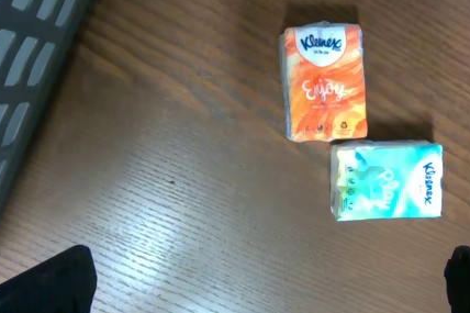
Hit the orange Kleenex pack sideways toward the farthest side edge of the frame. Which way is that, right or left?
Left
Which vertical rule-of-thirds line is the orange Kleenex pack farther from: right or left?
Left
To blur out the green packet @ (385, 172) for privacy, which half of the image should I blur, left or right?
Right
